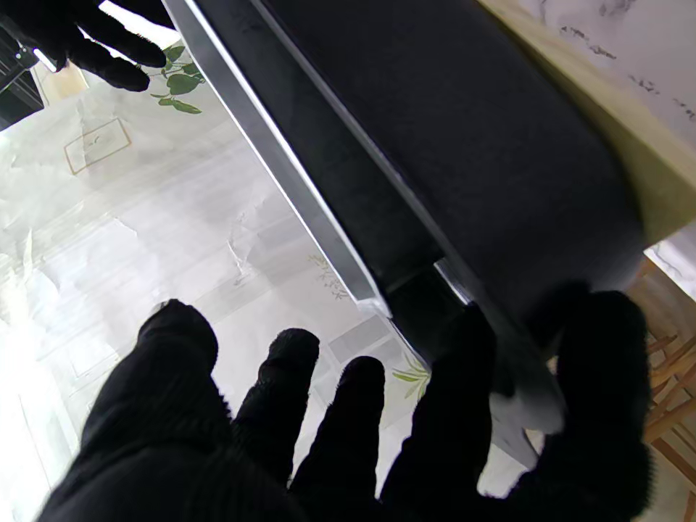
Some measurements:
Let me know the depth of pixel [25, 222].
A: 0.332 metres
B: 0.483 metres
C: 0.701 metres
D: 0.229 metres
C: 0.701 metres
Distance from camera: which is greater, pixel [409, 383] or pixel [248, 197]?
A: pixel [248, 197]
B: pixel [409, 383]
A: pixel [248, 197]
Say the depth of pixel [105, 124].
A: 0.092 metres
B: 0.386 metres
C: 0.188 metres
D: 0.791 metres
D: 0.791 metres
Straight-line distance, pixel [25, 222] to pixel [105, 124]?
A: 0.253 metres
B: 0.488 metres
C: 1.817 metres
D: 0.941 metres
A: 0.253 metres
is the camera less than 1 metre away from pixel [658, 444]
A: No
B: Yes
B: Yes
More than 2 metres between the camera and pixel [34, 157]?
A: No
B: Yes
A: No
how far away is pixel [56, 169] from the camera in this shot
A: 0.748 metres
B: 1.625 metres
A: 0.748 metres
